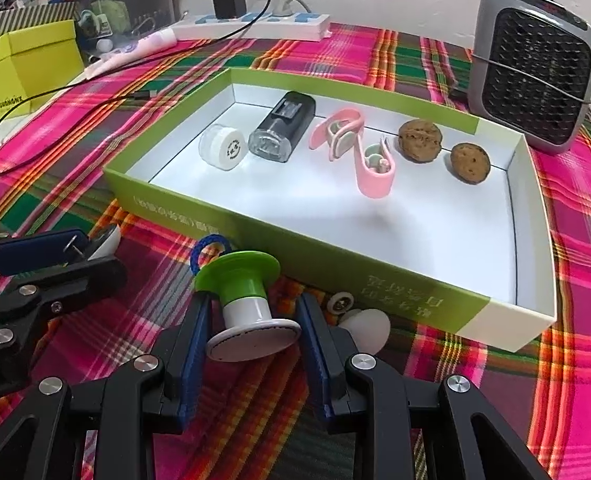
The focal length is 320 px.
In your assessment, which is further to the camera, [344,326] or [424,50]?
[424,50]

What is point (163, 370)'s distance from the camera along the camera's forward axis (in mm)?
74

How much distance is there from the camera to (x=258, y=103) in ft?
0.823

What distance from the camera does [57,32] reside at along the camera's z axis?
0.302 m

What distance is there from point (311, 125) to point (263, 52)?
19.1 centimetres

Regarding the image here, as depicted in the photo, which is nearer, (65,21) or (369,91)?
(369,91)

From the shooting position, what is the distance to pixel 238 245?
0.490 ft

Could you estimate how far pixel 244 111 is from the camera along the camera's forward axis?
0.250m

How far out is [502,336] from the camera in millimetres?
119

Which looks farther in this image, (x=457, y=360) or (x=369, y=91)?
(x=369, y=91)

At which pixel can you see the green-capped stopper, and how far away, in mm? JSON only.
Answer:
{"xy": [247, 303], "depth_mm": 106}

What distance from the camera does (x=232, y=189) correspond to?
7.58 inches

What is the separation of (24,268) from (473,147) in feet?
0.879

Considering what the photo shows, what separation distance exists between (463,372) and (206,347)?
111mm

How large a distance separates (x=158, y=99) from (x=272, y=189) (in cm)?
18.7

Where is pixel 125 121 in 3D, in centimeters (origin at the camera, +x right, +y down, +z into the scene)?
(-15.9, -11.2, 25.9)

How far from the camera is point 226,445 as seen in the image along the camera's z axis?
0.351 ft

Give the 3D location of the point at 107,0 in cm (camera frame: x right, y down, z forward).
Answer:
(-31.5, -42.2, 37.4)
